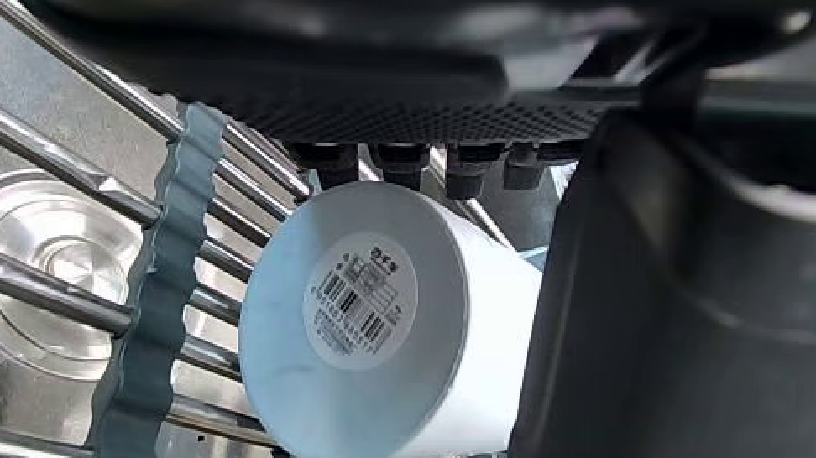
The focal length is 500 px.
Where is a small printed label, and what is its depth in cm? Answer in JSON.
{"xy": [360, 297], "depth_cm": 10.9}
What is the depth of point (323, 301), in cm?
11.3
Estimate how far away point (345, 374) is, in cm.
10.6
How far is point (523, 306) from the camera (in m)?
0.112
